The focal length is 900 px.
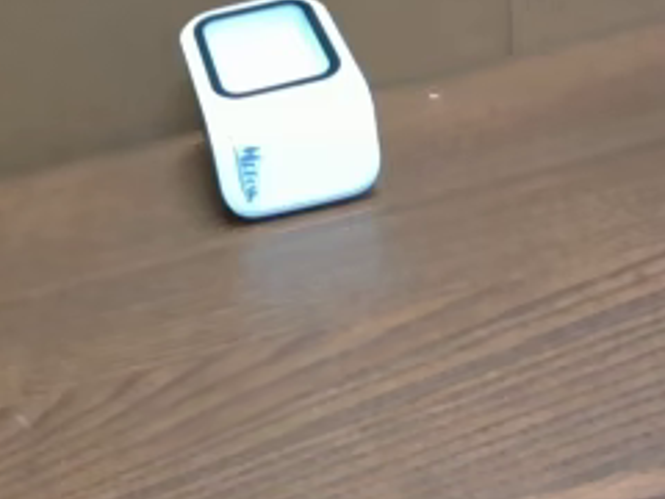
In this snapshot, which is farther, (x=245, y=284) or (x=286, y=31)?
(x=286, y=31)

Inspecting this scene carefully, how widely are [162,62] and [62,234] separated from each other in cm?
15.6

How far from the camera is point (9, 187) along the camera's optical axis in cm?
57.9

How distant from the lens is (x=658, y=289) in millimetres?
417

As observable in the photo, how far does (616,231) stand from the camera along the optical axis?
1.508 feet

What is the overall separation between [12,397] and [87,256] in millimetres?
121

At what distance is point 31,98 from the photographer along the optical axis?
596mm

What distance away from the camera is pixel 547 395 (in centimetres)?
36.5

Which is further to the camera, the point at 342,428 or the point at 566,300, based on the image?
the point at 566,300

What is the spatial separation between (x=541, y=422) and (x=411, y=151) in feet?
0.789

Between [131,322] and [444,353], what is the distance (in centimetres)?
14.8

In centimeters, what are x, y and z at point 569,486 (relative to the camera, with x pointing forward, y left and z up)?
(32.6, -7.8, -8.0)

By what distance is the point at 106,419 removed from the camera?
14.59 inches

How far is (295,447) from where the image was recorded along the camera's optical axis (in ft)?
1.146

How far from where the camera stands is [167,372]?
1.299 feet

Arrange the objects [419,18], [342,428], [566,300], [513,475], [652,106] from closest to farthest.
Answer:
[513,475], [342,428], [566,300], [652,106], [419,18]

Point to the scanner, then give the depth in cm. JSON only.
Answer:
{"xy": [281, 109], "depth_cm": 48.5}

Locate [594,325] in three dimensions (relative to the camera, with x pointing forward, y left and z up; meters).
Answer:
(0.400, -0.105, -0.031)
